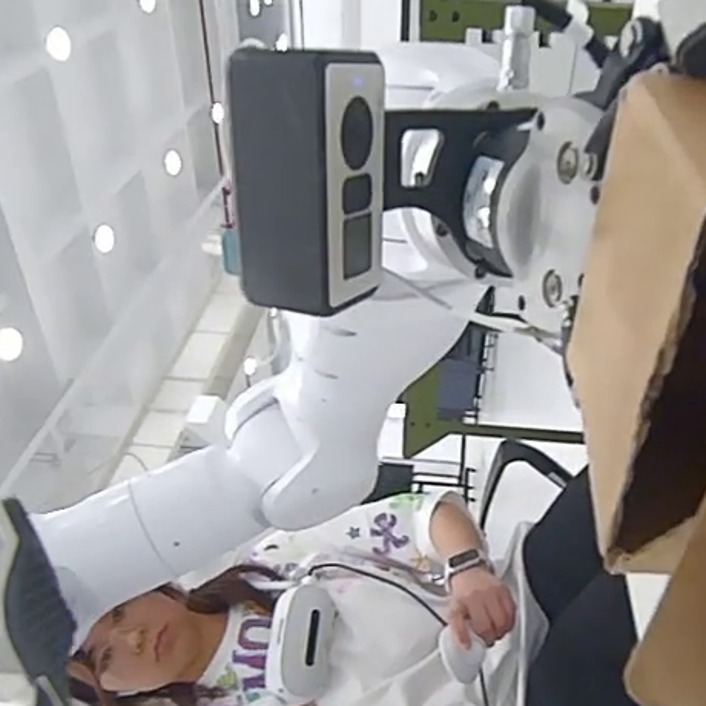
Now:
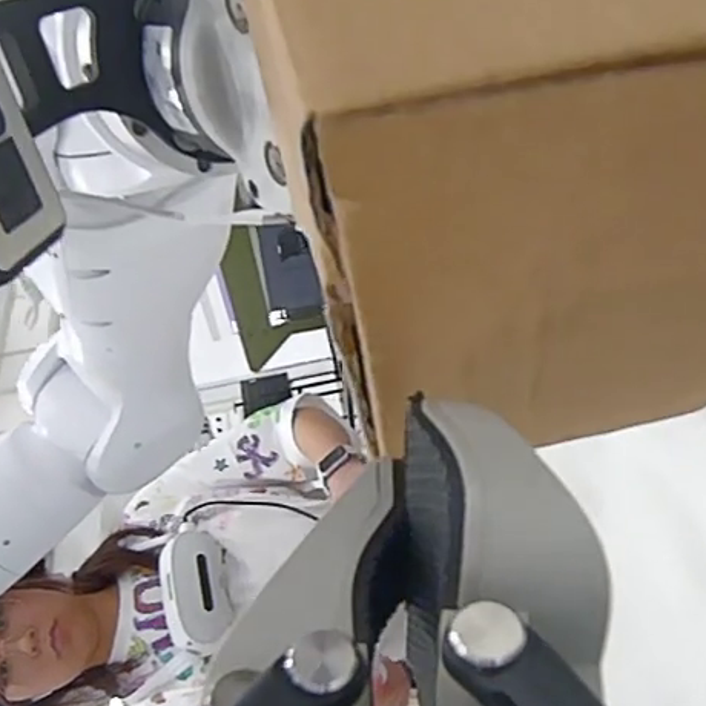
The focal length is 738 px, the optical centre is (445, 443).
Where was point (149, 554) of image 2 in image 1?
[266, 595]
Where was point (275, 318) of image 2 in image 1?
[437, 416]
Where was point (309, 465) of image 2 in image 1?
[436, 558]
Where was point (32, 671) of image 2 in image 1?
[130, 666]
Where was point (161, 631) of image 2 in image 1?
[256, 670]
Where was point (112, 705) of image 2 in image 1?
out of view
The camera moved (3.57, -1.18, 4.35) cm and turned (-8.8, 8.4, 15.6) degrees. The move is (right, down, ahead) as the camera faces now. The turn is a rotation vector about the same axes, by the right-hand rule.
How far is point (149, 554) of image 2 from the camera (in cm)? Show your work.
Same point in image 1: (266, 595)
Lens distortion: small
Without the rotation = (266, 595) rotated by (8.8, -8.4, -15.6) degrees = (188, 543)
Disparity in x = 188 - 149 = 39 px
Pixels from centre = 188 - 445 = -257 px
Depth = (focal length · move right - pixels from centre · move ahead) / disparity = (738 · 3.57 - (-257) · 4.35) / 39 = (2634.66 - (-1117.95)) / 39 = 3752.61 / 39 = 96.2 cm
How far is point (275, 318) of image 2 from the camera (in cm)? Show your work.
Same point in image 1: (437, 416)
Lens distortion: small
Without the rotation = (437, 416) rotated by (8.8, -8.4, -15.6) degrees = (305, 319)
Disparity in x = 305 - 275 = 30 px
Pixels from centre = 305 - 445 = -140 px
Depth = (focal length · move right - pixels from centre · move ahead) / disparity = (738 · 3.57 - (-140) · 4.35) / 30 = (2634.66 - (-609)) / 30 = 3243.66 / 30 = 108.1 cm
